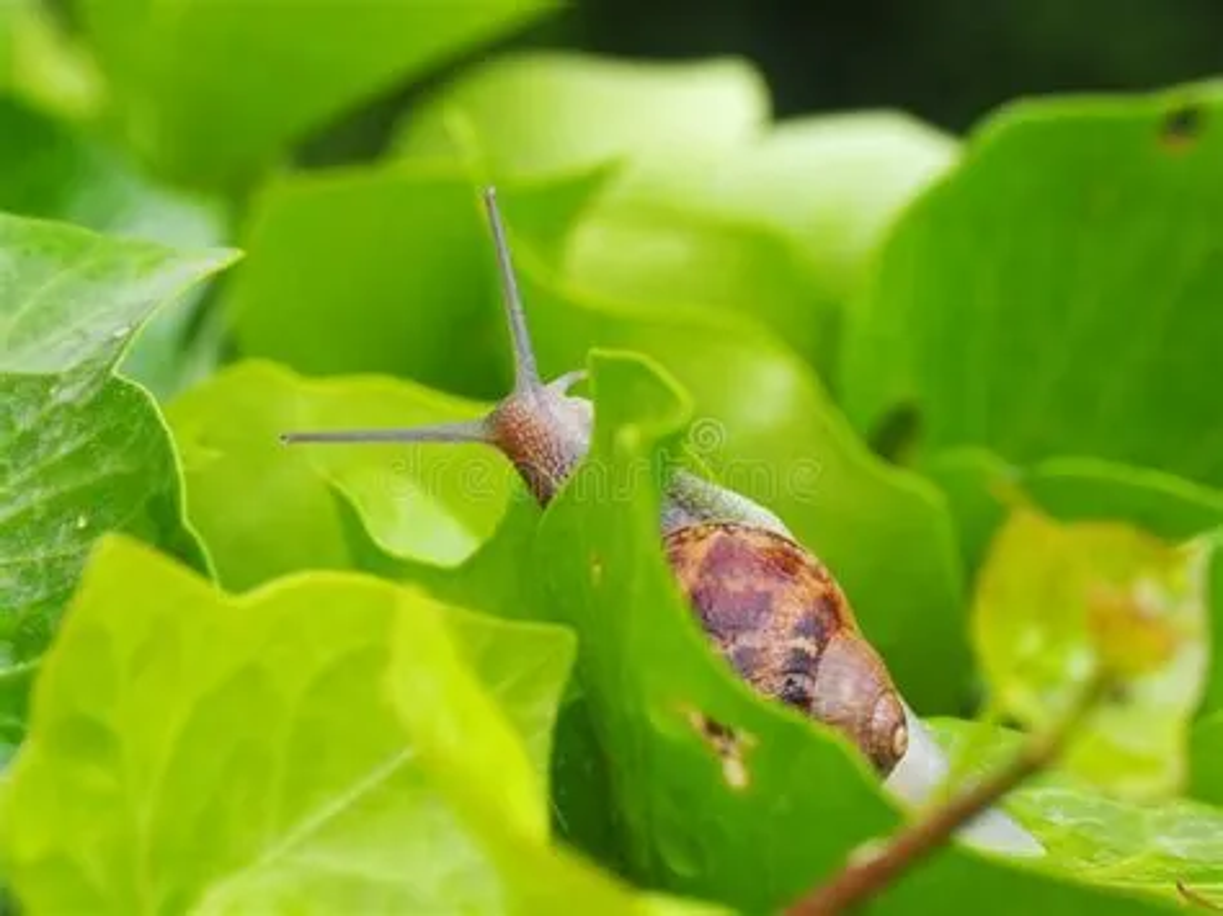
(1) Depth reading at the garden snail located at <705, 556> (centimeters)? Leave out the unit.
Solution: 30.6
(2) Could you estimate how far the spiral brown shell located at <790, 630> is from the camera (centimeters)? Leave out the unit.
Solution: 30.2
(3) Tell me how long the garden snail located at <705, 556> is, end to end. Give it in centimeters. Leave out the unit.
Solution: 6.8
